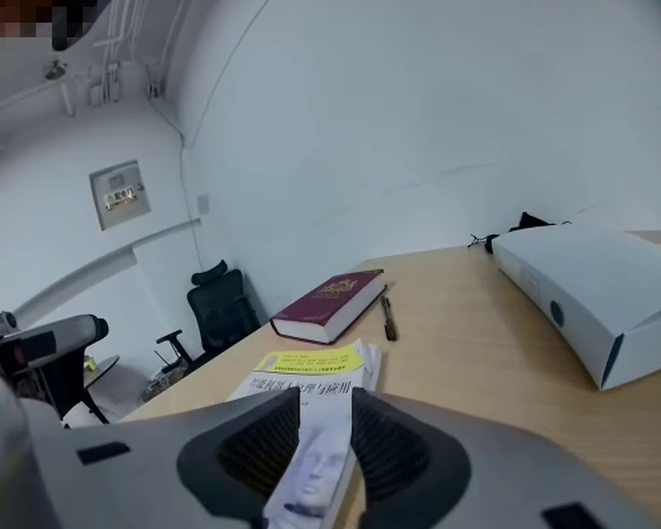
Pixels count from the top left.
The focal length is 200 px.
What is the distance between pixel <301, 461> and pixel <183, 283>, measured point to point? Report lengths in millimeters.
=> roughly 1908 mm
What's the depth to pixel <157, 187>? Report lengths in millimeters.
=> roughly 1418 mm
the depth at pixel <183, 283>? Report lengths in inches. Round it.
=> roughly 60 in
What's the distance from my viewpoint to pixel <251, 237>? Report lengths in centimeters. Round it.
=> roughly 136 cm
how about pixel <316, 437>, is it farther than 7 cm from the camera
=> yes
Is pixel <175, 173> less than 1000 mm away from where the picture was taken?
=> no
